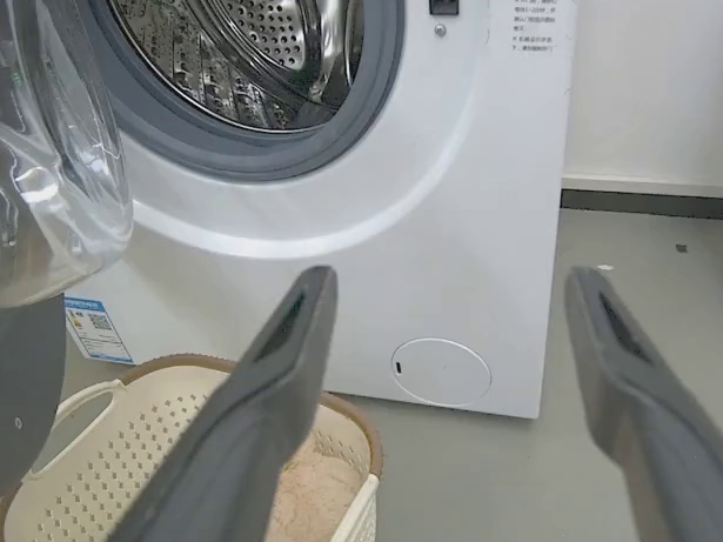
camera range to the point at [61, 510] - 57.0 centimeters.
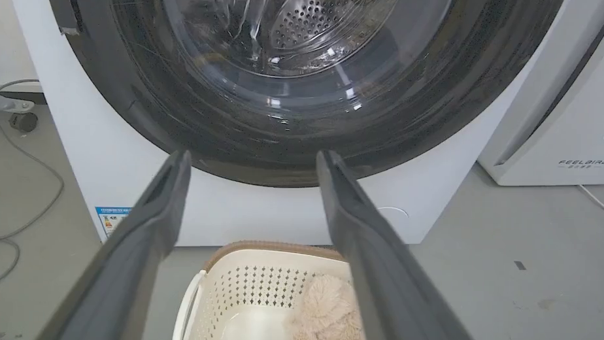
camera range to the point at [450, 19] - 34.9 centimeters.
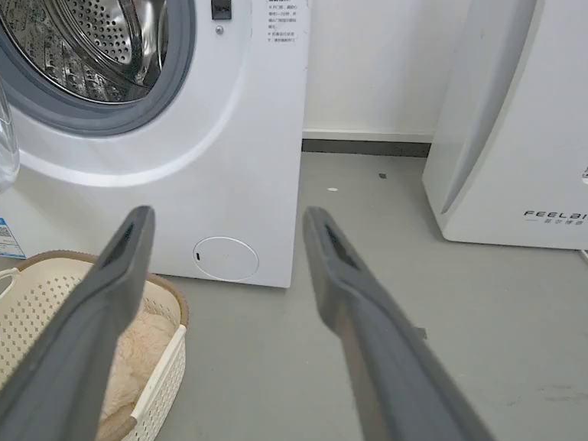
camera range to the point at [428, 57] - 89.6 centimeters.
